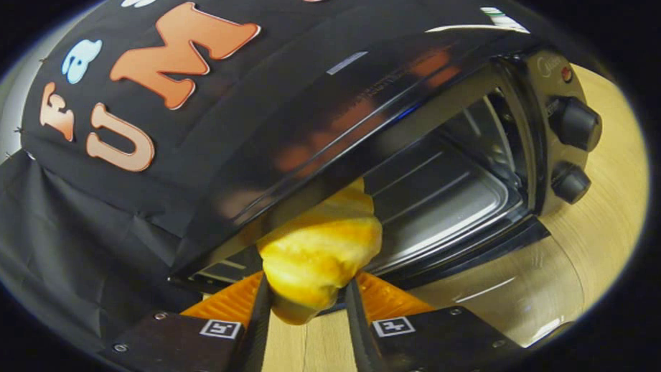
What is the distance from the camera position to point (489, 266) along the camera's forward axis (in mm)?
163

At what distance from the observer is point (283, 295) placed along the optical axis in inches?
4.43

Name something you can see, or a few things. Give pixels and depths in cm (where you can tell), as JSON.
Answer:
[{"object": "ribbed metal tray", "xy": [441, 200], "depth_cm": 18.5}, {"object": "black toaster oven", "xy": [416, 139]}, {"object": "pale wooden table", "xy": [588, 240]}]

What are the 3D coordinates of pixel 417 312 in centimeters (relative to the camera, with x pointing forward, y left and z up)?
(8.1, -3.8, -6.1)

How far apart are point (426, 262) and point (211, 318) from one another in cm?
18.7

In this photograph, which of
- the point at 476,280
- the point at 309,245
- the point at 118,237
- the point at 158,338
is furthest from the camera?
the point at 118,237

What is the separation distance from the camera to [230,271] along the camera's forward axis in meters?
0.22

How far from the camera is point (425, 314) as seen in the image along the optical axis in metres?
0.07

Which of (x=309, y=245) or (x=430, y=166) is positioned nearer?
(x=309, y=245)

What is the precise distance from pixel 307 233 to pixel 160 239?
1234mm

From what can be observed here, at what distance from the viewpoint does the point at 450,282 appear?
18.3 centimetres

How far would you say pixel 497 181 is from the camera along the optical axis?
145mm

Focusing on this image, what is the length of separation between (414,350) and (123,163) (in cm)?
101.2

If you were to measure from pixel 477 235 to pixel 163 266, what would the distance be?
1324mm

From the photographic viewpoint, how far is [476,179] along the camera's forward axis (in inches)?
6.55

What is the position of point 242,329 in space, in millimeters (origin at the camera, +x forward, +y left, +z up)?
(65, 30, -60)

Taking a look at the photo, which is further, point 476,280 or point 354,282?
point 476,280

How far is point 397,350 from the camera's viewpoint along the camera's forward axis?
5.3 cm
